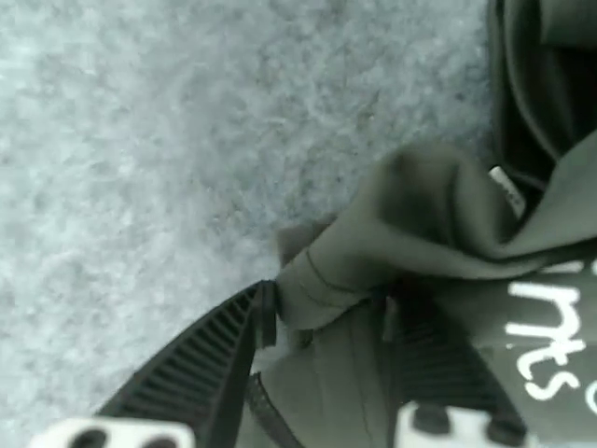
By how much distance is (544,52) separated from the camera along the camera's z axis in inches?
4.86

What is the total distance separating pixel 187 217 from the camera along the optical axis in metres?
0.141

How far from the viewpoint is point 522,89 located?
121mm

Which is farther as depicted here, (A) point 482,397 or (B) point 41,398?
(B) point 41,398

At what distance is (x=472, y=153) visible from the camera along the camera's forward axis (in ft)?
0.445

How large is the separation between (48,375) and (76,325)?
0.023 meters

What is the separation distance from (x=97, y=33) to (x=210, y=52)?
0.116 ft

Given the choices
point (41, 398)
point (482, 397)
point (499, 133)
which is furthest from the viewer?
point (41, 398)

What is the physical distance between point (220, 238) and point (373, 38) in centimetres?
8.0

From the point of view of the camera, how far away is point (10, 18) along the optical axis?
5.12 inches

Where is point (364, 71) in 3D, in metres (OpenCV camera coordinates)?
(0.021, -0.048, 0.132)

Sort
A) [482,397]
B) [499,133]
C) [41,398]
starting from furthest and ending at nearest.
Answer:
[41,398]
[499,133]
[482,397]

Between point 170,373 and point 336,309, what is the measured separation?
5.1 cm

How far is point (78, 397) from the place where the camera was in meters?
0.155

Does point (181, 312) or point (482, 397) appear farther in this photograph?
point (181, 312)

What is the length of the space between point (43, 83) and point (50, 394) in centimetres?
11.0

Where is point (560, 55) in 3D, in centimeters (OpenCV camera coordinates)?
(7.7, -5.0, 12.4)

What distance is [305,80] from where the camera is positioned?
132 mm

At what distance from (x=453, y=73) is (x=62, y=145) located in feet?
0.415

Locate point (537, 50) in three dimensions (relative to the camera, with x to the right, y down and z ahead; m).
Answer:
(0.071, -0.051, 0.124)

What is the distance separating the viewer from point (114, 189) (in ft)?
0.459

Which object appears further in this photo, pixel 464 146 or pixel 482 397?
pixel 464 146

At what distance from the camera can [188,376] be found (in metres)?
0.091
